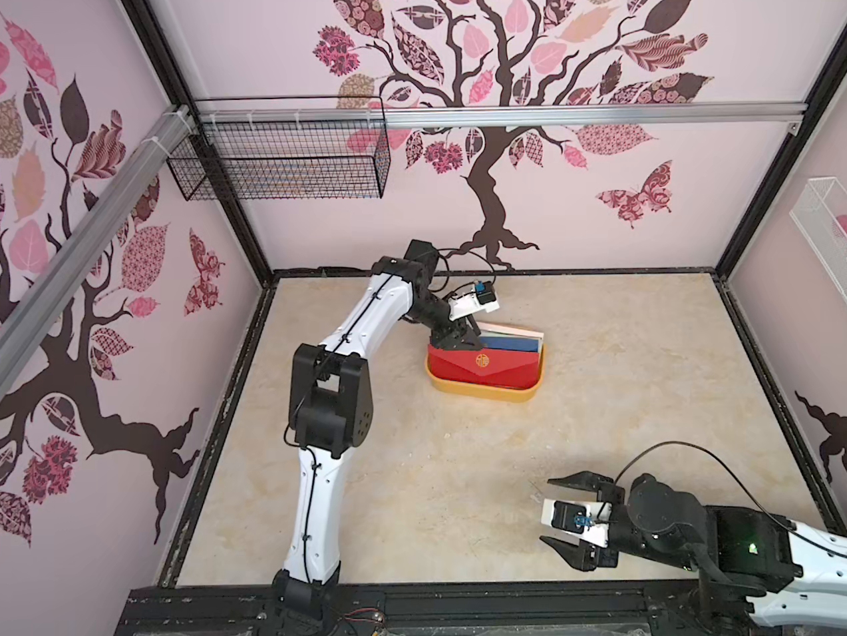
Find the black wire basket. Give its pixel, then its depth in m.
(207, 165), 1.001 m
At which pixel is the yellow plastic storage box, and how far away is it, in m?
(451, 386), 0.964 m
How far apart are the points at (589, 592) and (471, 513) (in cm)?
22.9
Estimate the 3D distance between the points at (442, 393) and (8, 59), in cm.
80.2
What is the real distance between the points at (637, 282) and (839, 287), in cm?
43.8
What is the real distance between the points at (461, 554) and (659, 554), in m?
0.367
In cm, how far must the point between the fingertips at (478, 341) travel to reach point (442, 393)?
14.1
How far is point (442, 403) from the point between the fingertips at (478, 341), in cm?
15.9
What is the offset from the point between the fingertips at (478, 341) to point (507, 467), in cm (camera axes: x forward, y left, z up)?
-3.5, -5.4, -23.8
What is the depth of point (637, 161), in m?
1.050
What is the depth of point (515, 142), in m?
1.027
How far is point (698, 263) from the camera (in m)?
1.265
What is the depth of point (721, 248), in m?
1.236
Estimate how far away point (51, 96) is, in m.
0.642
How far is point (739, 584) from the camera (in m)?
0.510
